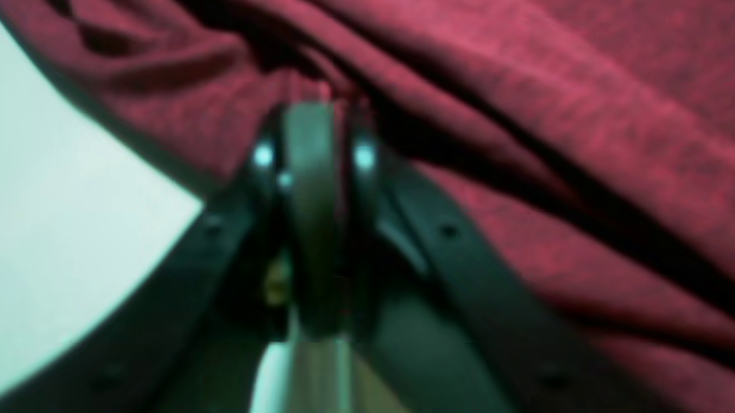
From the viewpoint of this shot, is pixel (67, 410) under 10 cm away? Format: JSON Answer: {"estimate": true}
What's the camera depth reading for pixel (613, 408)? [cm] Format: JSON Answer: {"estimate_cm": 5.7}
Please compare pixel (349, 59) and pixel (61, 385) and say which is nearer to the camera. Format: JSON Answer: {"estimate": "pixel (61, 385)"}
For this image, determine the depth of pixel (507, 310). [cm] Format: JSON Answer: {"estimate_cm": 6.9}
Please tell me the depth of pixel (100, 373) as seen from the camera. [cm] Format: JSON Answer: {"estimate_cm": 5.6}
